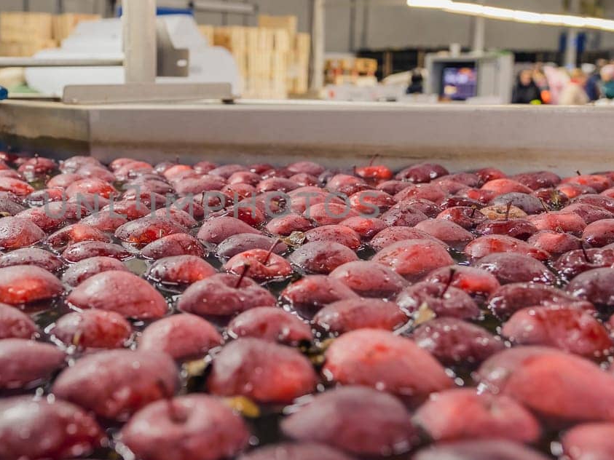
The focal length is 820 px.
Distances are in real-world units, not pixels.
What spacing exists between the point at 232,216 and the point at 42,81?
7.96 meters

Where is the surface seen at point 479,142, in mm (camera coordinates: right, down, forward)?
(701, -362, 3464)

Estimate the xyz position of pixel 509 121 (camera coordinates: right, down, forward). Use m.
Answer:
(0.82, -0.45, 3.45)

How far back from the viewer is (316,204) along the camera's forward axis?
2.44m

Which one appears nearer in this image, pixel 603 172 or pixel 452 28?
pixel 603 172

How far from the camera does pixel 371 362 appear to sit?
1.21 meters

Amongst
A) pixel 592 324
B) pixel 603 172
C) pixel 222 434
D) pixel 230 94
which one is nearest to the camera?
pixel 222 434

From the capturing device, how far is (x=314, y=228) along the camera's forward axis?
2.15 meters

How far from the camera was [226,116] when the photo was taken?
11.8ft

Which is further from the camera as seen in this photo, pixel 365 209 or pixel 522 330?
pixel 365 209

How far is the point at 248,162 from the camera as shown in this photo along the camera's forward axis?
3623mm

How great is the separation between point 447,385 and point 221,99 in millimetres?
3523

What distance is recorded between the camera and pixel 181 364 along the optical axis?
126 cm

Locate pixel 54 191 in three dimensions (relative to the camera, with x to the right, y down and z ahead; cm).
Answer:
(-83, -12, 262)

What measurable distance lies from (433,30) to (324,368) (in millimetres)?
24313

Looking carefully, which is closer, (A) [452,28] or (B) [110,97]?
(B) [110,97]

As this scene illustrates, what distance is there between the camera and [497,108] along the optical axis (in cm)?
349

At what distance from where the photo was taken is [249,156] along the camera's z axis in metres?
3.62

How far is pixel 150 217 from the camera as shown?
2.11m

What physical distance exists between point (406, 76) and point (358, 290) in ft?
47.2

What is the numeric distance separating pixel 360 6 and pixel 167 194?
19504mm

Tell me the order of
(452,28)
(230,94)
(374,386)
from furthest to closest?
(452,28) → (230,94) → (374,386)

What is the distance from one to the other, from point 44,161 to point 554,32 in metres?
34.7
